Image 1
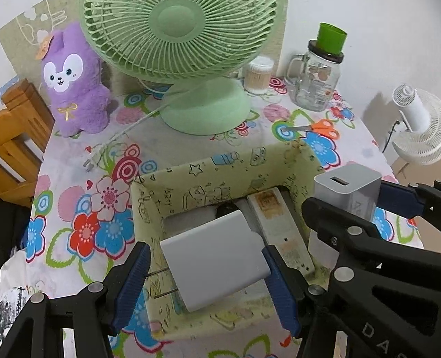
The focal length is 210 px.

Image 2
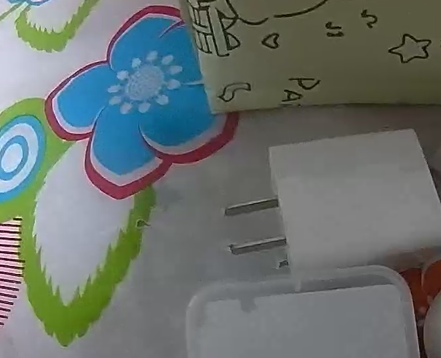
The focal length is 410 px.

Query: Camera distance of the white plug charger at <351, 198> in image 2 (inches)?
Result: ~4.2 inches
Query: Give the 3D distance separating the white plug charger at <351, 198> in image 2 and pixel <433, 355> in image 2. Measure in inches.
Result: ~2.0 inches
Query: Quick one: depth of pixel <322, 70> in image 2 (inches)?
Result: ~5.0 inches
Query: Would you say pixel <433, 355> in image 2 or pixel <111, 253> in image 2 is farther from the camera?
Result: pixel <111, 253> in image 2
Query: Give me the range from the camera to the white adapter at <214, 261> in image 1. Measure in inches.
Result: ~3.8 inches
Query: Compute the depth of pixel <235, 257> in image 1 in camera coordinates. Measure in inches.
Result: ~3.8 inches
